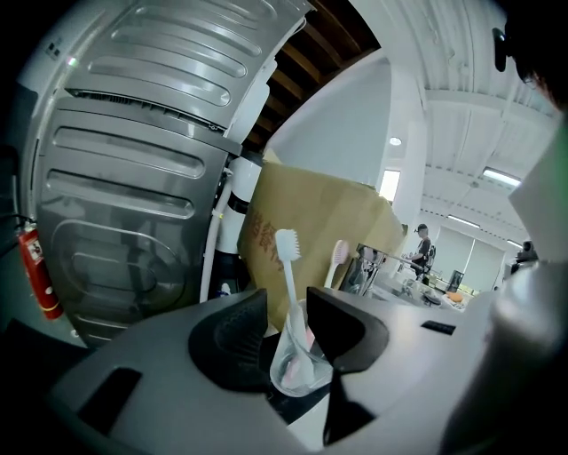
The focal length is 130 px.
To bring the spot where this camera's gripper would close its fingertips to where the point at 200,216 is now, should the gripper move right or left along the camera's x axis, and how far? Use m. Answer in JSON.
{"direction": "left", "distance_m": 0.208}

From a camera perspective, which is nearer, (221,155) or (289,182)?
(221,155)

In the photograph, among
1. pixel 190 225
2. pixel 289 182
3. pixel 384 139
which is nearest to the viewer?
pixel 190 225

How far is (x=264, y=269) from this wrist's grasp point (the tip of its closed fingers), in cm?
31.5

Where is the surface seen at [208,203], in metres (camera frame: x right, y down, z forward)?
(-0.180, -0.053, 0.289)

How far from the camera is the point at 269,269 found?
38.4 centimetres

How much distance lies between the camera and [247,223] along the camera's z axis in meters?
0.565

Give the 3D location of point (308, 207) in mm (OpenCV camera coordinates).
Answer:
(57, -43, 317)

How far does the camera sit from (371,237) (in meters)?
0.260

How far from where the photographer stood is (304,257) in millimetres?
302

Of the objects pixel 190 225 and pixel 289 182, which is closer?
pixel 190 225

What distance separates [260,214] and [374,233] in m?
0.353

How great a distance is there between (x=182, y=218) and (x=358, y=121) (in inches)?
50.48

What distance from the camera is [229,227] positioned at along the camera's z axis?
0.948 metres

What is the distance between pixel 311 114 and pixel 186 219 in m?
1.686

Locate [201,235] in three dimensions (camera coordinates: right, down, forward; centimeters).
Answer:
(-20.6, 2.6, 30.3)

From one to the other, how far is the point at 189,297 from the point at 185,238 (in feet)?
0.619

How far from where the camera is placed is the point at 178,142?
0.683 ft

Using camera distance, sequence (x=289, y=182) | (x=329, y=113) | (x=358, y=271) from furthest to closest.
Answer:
(x=329, y=113) → (x=289, y=182) → (x=358, y=271)

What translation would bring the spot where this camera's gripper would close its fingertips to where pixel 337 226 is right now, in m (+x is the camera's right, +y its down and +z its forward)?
(0.102, -0.052, 0.159)

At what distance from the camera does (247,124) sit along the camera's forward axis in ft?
1.052

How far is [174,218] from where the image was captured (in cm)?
25.2

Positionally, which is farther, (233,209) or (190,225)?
(233,209)

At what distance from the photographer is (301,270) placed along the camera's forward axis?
0.302m

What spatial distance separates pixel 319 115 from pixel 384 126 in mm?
746

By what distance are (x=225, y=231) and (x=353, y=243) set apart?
0.898 metres

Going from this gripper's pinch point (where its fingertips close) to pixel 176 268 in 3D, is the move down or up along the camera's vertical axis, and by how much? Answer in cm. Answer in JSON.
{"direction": "down", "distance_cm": 5.7}
